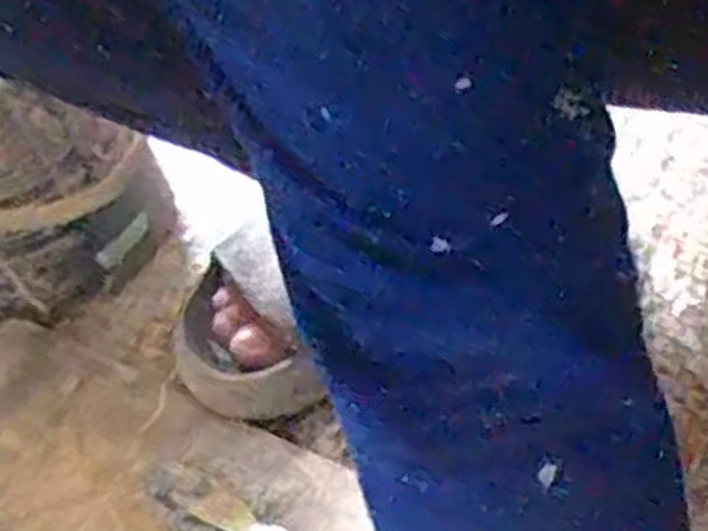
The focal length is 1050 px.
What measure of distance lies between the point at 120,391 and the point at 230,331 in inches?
2.87

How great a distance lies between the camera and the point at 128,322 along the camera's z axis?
2.145ft

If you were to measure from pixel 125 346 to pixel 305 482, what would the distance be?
0.513 ft

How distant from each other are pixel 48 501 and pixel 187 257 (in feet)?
0.588

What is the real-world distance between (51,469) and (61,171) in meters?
0.161

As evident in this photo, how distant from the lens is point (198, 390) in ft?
1.915

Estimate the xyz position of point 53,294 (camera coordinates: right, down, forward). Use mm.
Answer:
(-175, 19, 651)

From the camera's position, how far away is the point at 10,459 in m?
0.593

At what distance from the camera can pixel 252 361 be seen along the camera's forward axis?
597 mm

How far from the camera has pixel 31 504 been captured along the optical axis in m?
0.573

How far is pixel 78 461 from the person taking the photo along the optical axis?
0.589m

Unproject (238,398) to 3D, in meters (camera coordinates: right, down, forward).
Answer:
(-0.062, 0.074, 0.584)

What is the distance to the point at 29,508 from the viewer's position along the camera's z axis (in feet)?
1.876

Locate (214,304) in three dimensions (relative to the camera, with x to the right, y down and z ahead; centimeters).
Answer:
(-7.7, 2.3, 61.5)

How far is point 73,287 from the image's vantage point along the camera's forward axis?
0.656 m

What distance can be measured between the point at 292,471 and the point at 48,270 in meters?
0.198

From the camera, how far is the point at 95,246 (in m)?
0.653
